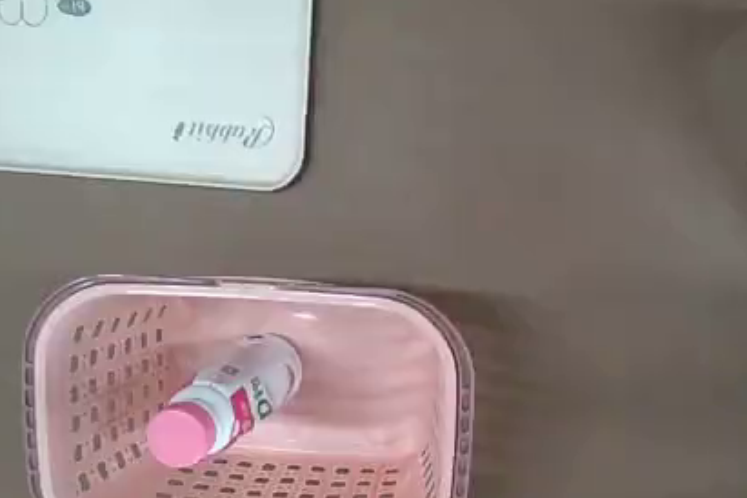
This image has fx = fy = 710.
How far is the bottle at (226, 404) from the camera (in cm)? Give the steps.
Real size ≈ 5.1 cm
Opposite edges: (202, 372), (247, 431)
Size in pixels = √((247 − 202)² + (431 − 372)²) = 74 px
Distance = focal length × real size / size in pixels = 710 × 5.1 / 74 = 48.9 cm
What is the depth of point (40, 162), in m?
0.611
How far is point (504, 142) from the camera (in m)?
0.605
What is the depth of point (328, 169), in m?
0.611
